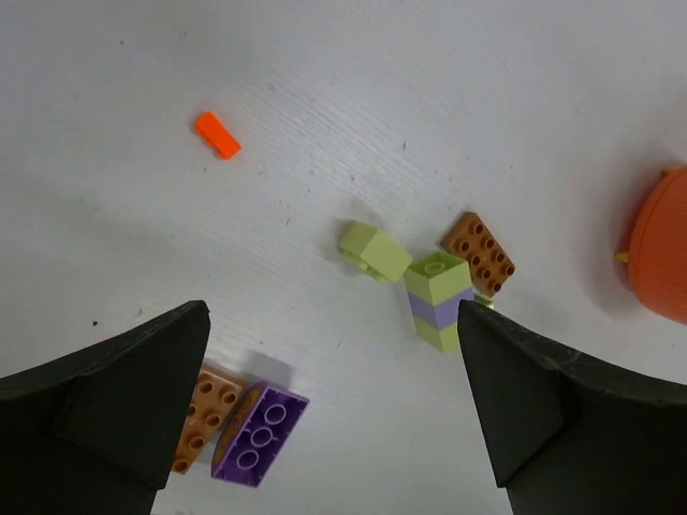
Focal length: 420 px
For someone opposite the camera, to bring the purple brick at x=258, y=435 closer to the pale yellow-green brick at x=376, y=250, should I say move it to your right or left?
Left.
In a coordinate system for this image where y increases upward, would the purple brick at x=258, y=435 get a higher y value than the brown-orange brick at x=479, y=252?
No.
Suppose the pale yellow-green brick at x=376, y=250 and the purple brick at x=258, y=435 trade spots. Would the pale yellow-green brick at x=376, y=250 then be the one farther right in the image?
No.
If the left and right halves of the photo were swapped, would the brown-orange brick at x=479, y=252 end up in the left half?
Yes.
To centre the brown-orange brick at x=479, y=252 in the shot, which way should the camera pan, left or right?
Right.
